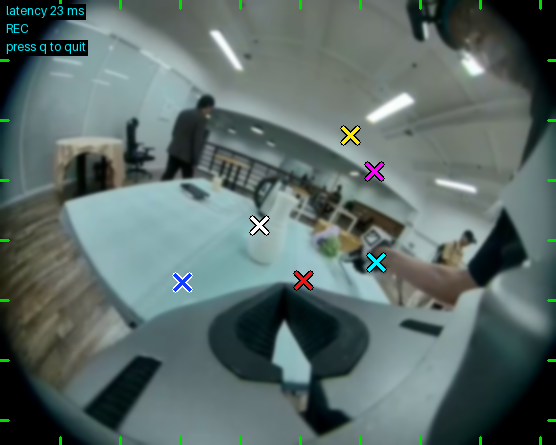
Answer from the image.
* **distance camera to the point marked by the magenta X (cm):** 321.8
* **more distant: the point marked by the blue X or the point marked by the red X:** point marked by the red X
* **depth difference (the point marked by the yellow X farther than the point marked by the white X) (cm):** 257.8
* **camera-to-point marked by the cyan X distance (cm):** 37.6
